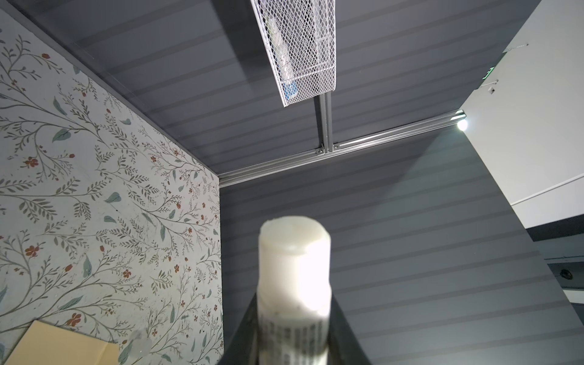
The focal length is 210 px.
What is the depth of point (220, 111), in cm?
56.6
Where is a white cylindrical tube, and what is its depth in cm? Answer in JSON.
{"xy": [295, 292], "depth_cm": 6.4}
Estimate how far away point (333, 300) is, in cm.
8.3
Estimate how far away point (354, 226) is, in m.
0.688
